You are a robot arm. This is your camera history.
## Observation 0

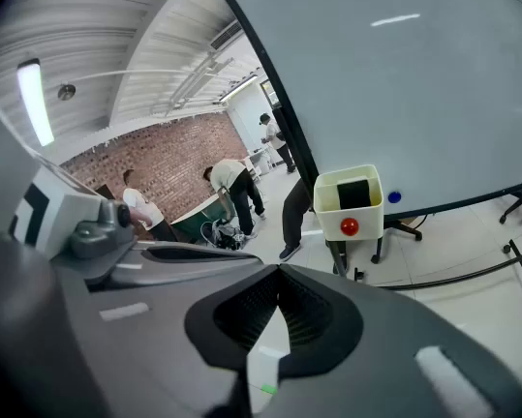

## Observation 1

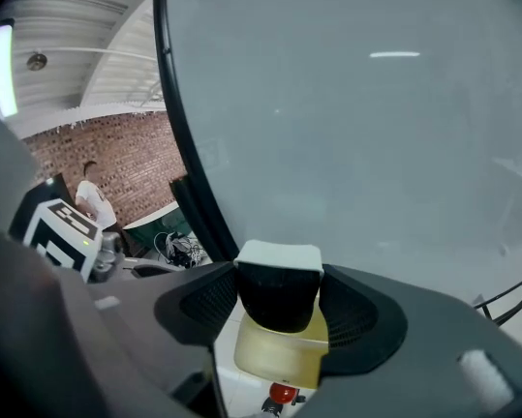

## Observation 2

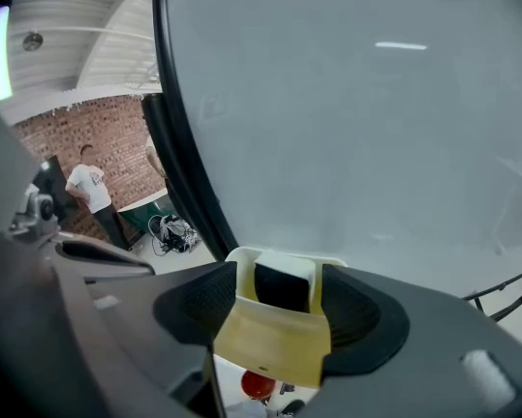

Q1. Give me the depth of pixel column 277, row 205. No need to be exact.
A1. 0.1 m.

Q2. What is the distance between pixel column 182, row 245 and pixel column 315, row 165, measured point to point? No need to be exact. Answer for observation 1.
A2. 2.1 m.

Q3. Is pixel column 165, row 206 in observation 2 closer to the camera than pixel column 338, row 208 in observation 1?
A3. No.

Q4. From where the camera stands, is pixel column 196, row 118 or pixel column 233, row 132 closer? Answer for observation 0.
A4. Pixel column 196, row 118.

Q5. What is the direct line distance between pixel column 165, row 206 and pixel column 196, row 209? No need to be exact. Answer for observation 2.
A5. 2.3 m.

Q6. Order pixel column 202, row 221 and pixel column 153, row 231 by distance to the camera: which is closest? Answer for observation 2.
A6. Pixel column 202, row 221.

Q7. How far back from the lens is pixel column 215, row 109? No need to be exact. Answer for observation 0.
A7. 3.7 m.

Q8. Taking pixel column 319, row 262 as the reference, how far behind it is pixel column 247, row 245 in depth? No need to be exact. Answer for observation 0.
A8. 0.7 m.

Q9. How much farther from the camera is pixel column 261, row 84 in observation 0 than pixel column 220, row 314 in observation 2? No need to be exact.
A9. 3.0 m.

